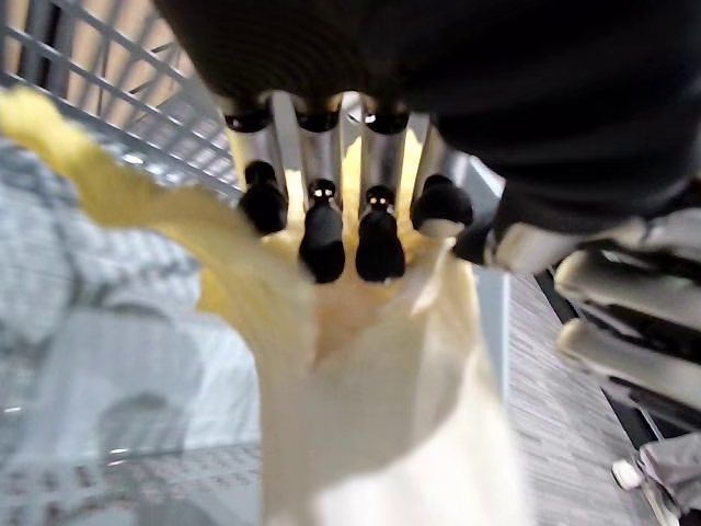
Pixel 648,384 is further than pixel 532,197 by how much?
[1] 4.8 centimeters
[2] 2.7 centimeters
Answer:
2
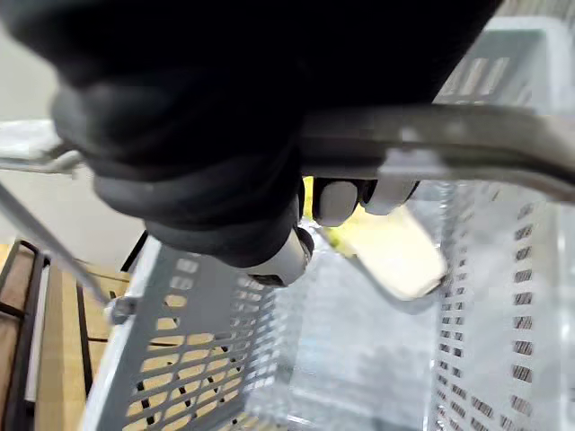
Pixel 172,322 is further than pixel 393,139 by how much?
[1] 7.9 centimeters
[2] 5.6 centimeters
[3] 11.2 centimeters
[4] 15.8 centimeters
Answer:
4
